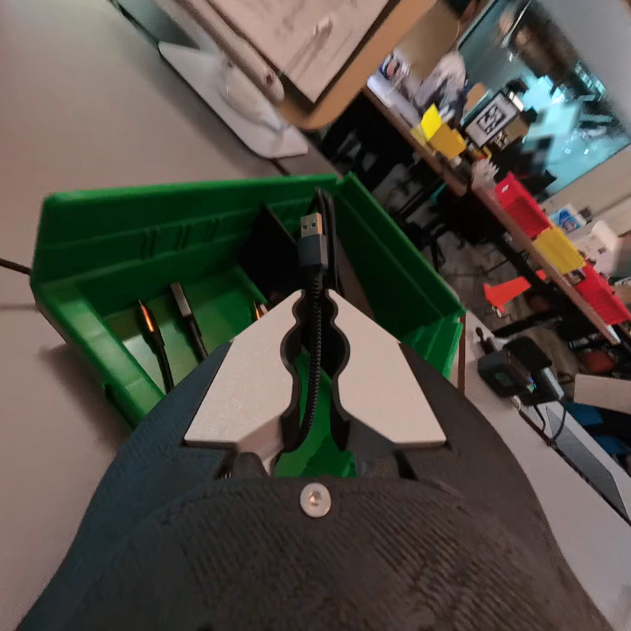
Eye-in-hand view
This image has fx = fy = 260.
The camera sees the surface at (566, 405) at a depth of 260 centimetres.
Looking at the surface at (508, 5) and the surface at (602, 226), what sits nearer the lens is the surface at (602, 226).
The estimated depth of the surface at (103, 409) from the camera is 17 centimetres.
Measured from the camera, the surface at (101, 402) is 17 centimetres away.
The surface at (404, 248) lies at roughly 31 centimetres from the camera.
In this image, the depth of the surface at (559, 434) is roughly 51 centimetres.
